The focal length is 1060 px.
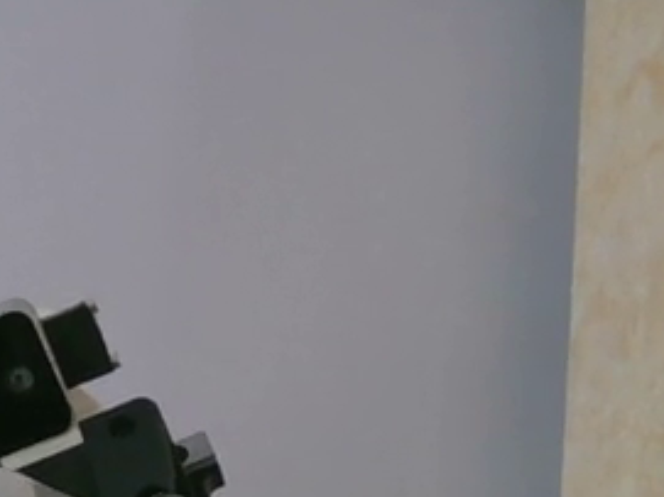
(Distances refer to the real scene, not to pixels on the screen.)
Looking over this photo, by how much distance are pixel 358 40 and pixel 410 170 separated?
10.7 centimetres

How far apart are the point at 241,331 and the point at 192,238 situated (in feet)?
0.25

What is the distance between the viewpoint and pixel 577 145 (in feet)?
2.89

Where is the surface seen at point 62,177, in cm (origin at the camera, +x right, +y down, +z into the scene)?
(-19.7, -5.4, 77.2)

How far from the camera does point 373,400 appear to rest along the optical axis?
0.80 meters

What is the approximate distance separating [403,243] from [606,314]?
0.16 m

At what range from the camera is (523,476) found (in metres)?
0.81

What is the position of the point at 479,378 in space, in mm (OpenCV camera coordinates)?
(103, 96, 819)

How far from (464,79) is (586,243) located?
17.1cm

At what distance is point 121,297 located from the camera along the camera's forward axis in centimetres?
76.4

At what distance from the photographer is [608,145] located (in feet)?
2.52

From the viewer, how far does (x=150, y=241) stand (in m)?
0.78

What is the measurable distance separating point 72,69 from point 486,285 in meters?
0.35

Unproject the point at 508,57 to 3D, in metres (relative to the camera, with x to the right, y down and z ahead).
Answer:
(0.126, -0.142, 0.881)

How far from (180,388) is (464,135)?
0.948 ft

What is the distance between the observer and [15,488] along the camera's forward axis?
0.11m

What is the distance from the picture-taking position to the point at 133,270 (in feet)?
2.53

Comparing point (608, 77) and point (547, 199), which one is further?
point (547, 199)

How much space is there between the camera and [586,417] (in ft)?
2.41
